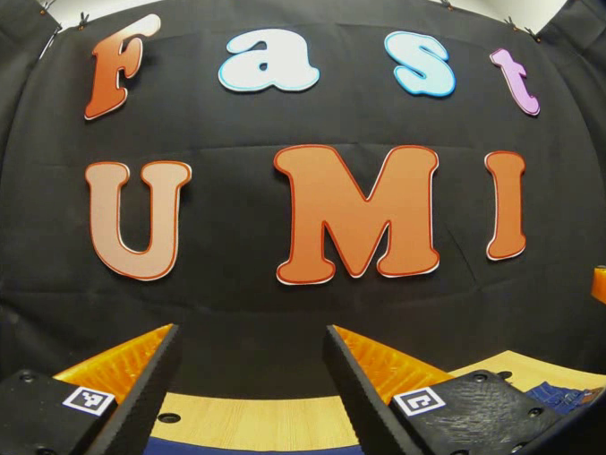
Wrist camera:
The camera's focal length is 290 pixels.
* **3D dist the spot at x=422, y=263 to the spot at x=442, y=172:** 25.5 cm
* **3D dist the spot at x=326, y=404 to the spot at x=16, y=150:** 119.7 cm
* **3D dist the spot at x=491, y=210 to the spot at x=221, y=274:** 72.5 cm
* **camera depth of the spot at x=491, y=210:** 66.4 cm
* **range to the spot at x=422, y=263:** 64.9 cm
* **camera-to-spot at x=221, y=274 distance:** 61.7 cm
